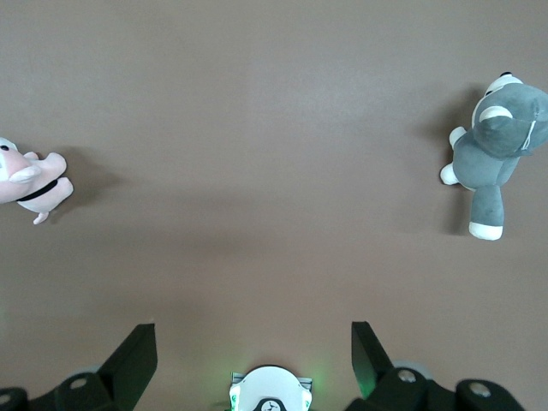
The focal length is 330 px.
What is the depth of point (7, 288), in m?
0.72
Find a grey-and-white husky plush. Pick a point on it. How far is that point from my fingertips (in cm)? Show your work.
Where the fingertips would meet: at (254, 327), depth ~ 16.4 cm
Grey-and-white husky plush: at (492, 145), depth ~ 53.2 cm
Forward = object depth - fingertip depth = 53.2 - 16.4 = 36.8 cm
Right of the fingertips ~ 36.2 cm
Down from the fingertips ~ -15.8 cm
Straight-line distance = sqrt(forward**2 + right**2 + down**2) = sqrt(36.8**2 + 36.2**2 + (-15.8)**2) = 54.0 cm
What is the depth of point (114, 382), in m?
0.11
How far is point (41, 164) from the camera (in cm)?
60.3
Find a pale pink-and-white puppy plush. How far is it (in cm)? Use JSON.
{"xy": [30, 181], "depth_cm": 56.6}
